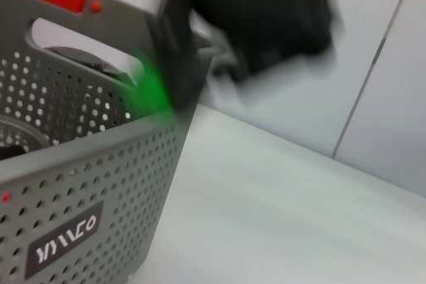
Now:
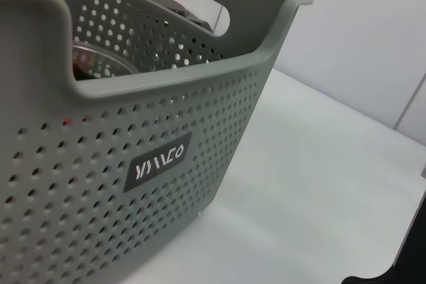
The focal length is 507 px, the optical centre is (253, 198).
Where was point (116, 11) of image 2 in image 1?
[26, 70]
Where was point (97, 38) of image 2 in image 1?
[9, 99]
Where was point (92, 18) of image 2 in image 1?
[1, 79]
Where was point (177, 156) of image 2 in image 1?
[88, 228]
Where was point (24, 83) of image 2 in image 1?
out of view
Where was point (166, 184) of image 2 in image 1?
[79, 259]
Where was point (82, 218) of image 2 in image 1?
out of view
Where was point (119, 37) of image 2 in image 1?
[32, 96]
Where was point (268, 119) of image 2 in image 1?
[204, 161]
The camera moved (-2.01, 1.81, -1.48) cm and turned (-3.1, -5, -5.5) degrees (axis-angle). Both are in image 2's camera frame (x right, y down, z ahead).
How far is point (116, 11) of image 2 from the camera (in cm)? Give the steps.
In image 1: (26, 70)
Lens distortion: small
With the camera's turn undone = (26, 70) rotated by (3.1, 5, 5.5) degrees = (88, 26)
Shift in x = 88 - 116 = -28 px
Pixels from centre = 88 - 253 = -165 px
Depth = (focal length · move right - pixels from centre · move ahead) / shift = (507 · (-2.01) - (-165) · (-1.48)) / (-28) = (-1019.07 - 244.2) / (-28) = -1263.27 / (-28) = 45.1 cm
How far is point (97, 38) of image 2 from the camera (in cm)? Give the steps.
In image 1: (9, 99)
Lens distortion: small
With the camera's turn undone = (9, 99) rotated by (3.1, 5, 5.5) degrees = (70, 54)
Shift in x = 70 - 97 = -27 px
Pixels from centre = 70 - 253 = -183 px
Depth = (focal length · move right - pixels from centre · move ahead) / shift = (507 · (-2.01) - (-183) · (-1.48)) / (-27) = (-1019.07 - 270.84) / (-27) = -1289.91 / (-27) = 47.8 cm
